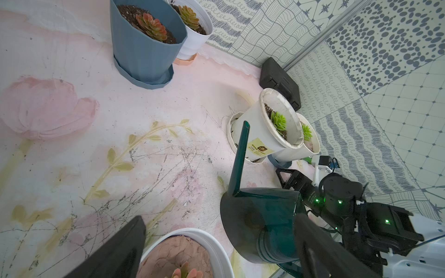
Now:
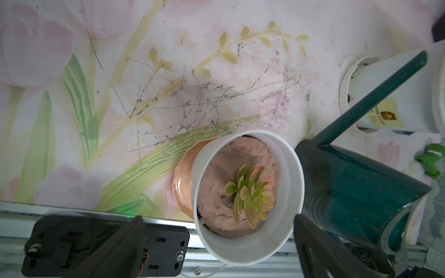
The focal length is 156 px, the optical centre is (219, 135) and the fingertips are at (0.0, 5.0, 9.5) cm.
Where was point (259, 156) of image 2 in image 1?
[180, 252]
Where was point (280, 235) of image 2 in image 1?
out of view
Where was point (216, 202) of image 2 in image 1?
out of view
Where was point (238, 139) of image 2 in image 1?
[152, 252]
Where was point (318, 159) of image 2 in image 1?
[242, 206]
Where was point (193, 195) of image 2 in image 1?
out of view
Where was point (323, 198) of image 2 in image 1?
[264, 236]
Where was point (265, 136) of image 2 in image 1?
[180, 232]
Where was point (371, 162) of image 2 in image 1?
[274, 191]
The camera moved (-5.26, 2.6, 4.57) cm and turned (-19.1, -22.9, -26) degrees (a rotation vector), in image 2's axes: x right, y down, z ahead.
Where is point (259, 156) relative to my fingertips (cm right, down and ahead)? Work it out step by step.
Same point in image 1: (180, 252)
Lens distortion: small, but non-square pixels can throw off triangulation
Depth by eye ≈ 19.9 cm
Right of the camera ≈ 5.1 cm
Down from the camera ≈ 2.5 cm
From the fingertips = (right, down, depth) - fingertips = (5.1, 2.5, 19.9) - (0.0, 5.0, 9.5) = (5.1, -2.5, 10.4) cm
Between the fingers? no
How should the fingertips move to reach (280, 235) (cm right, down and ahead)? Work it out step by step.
Same point in image 1: out of view, so can't triangulate
Depth by eye ≈ 18.0 cm
Right of the camera ≈ 7.1 cm
Down from the camera ≈ 10.8 cm
From the fingertips = (right, down, depth) - fingertips = (7.1, 10.8, 18.0) - (0.0, 5.0, 9.5) = (7.1, 5.8, 8.5) cm
Between the fingers? no
